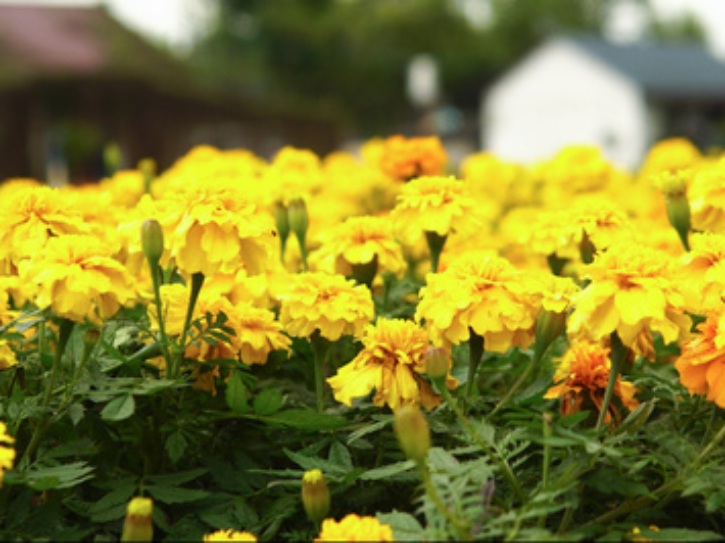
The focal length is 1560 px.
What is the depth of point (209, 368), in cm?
76.6
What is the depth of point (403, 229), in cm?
77.9
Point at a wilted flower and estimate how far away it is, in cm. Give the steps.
Position in the image: (389, 368)
Edges: (333, 388), (425, 354)
Span in the image = sqrt((425 - 333)^2 + (388 - 354)^2) = 98 px
Physical span ≈ 4.8 cm
Distance = focal length * physical span / span in the image = 1560 * 4.8 / 98 = 76.4 cm
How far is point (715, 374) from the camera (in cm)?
76.1
